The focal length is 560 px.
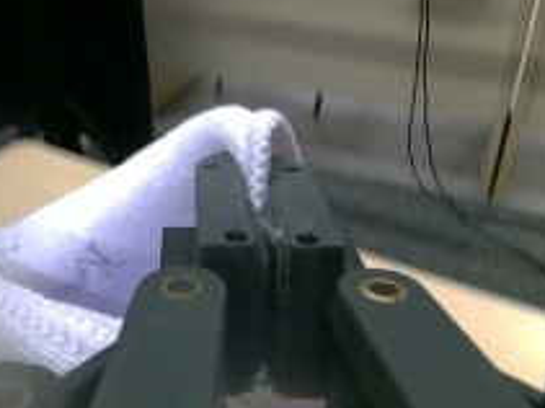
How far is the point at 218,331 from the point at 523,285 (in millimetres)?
1435

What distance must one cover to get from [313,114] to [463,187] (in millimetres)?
569

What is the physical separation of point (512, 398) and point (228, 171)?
0.221ft

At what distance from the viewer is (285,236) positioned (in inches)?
3.38

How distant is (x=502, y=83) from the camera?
4.627 ft

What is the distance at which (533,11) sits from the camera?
1.28m

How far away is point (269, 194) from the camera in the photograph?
10.4 centimetres

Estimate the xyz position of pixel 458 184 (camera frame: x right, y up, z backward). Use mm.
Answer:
(510, 58, -1646)

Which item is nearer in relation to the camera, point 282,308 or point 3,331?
point 282,308

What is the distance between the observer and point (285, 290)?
0.272 ft

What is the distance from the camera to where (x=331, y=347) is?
0.272ft

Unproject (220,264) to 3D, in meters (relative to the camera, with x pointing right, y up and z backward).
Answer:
(-0.008, -0.009, -0.081)

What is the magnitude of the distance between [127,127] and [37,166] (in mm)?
849

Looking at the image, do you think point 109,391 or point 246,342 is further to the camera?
point 246,342

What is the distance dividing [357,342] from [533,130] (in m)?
1.54

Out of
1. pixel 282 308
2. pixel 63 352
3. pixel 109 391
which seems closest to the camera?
pixel 109 391

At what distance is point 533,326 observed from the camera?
45.8 cm

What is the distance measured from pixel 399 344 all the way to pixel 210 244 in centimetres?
2.9

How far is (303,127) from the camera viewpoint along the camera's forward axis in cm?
190.5

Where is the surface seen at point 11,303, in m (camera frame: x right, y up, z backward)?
(-0.065, -0.025, -0.135)

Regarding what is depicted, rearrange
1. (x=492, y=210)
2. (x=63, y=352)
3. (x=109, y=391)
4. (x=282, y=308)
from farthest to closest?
(x=492, y=210), (x=63, y=352), (x=282, y=308), (x=109, y=391)

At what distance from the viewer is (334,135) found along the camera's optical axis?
73.26 inches

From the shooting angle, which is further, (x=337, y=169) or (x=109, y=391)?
(x=337, y=169)
